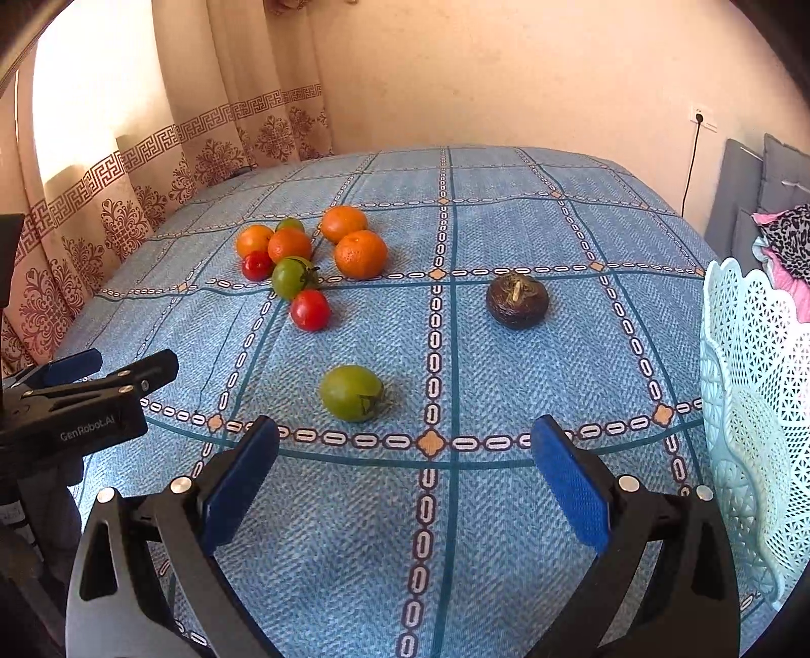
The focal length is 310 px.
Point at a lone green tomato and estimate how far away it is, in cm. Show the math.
Location: (351, 393)
Endpoints: (321, 379), (379, 406)
Size in pixels = sqrt((379 - 321)**2 + (406 - 379)**2) = 64 px
True size ~ 3.1 cm
Depth = focal length * true size / size in pixels = 310 * 3.1 / 64 = 15.0 cm
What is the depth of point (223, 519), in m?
0.063
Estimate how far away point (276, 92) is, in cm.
60.3
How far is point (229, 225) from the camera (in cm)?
34.6
